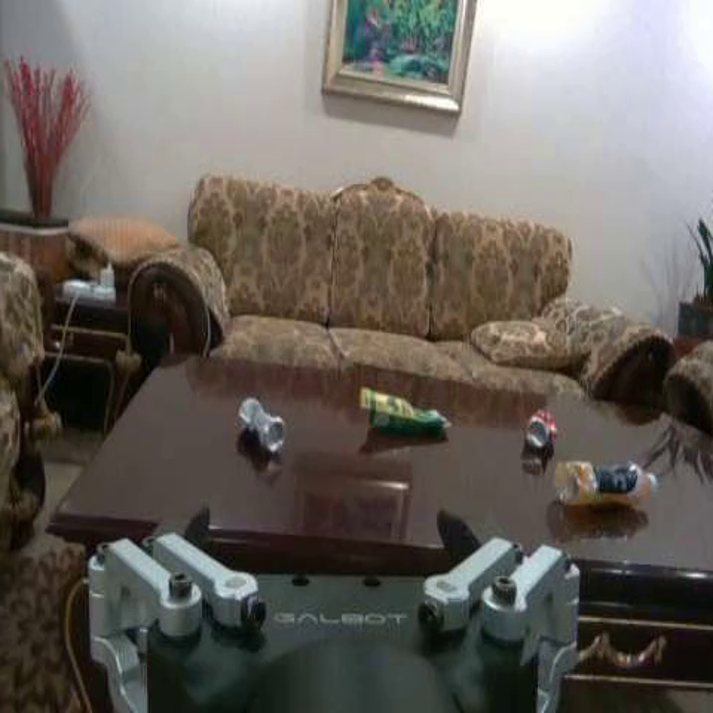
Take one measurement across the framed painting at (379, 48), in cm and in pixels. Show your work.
True size ≈ 77.2 cm
Opposite edges: (329, 43), (467, 57)
Size in pixels = √((467 − 329)² + (57 − 43)²) = 139 px
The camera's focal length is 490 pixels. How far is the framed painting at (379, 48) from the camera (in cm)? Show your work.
Distance = focal length × true size / size in pixels = 490 × 77.2 / 139 = 272.1 cm
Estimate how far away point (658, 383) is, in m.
2.036
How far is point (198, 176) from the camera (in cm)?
271.6
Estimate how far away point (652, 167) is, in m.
2.831
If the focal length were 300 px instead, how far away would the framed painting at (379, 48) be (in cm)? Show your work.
Distance = focal length × true size / size in pixels = 300 × 77.2 / 139 = 166.6 cm
